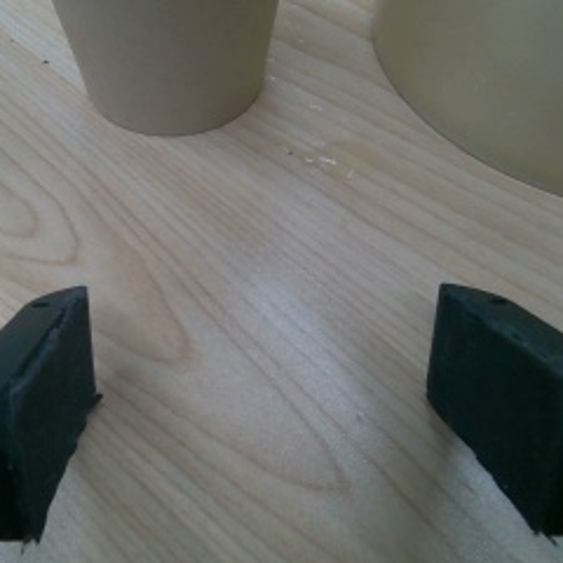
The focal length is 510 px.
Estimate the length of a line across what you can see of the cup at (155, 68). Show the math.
True size ≈ 4.9 cm
Endpoints: (78, 68), (263, 68)
Size in pixels = 263 - 78 = 185 px
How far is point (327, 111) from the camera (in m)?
0.15
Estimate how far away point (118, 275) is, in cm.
11.8
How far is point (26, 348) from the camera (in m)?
0.07
